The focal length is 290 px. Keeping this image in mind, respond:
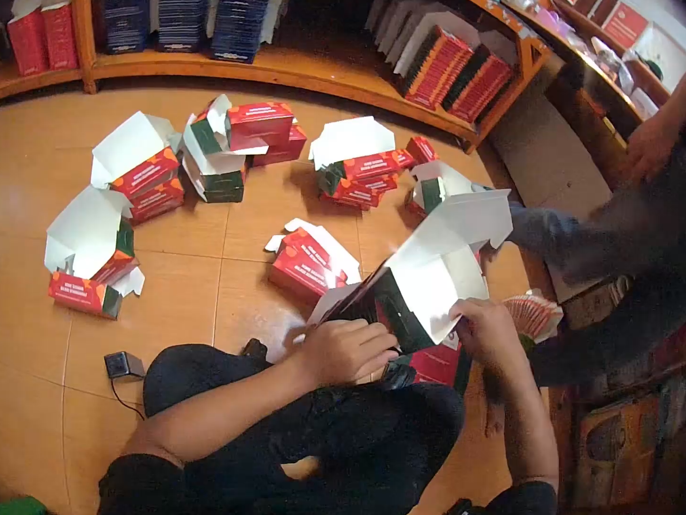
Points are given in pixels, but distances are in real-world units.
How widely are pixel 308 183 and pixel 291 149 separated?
0.432ft

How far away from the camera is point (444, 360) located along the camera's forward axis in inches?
31.37

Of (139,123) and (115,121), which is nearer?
(139,123)

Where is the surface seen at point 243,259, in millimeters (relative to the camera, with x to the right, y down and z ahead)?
(-267, 4, 754)

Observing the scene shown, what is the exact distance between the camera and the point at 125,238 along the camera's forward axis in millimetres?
527

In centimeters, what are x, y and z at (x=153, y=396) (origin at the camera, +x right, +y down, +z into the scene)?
(-28.0, 21.2, 33.5)

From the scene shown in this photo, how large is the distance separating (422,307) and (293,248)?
350 mm

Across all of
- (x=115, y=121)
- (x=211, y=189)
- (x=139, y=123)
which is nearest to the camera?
(x=139, y=123)

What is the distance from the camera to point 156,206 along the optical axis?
2.111 feet

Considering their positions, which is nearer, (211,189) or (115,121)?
(211,189)

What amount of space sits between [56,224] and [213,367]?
52.1cm

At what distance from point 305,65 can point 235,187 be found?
71.0 cm

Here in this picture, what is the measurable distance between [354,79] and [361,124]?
471 millimetres

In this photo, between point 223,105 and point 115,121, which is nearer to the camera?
point 223,105

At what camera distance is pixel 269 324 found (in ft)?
2.298

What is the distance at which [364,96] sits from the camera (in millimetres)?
1146

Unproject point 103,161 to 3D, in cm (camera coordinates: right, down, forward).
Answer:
(-62.8, -26.5, 54.9)

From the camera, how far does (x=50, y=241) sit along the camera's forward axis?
0.419 m

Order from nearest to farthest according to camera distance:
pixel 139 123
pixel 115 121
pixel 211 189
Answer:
pixel 139 123, pixel 211 189, pixel 115 121

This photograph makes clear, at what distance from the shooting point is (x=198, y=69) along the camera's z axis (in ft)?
3.044

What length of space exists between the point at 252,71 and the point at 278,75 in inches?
4.35

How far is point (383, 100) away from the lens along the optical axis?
1.178m

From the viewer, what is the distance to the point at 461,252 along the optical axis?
46.1 centimetres
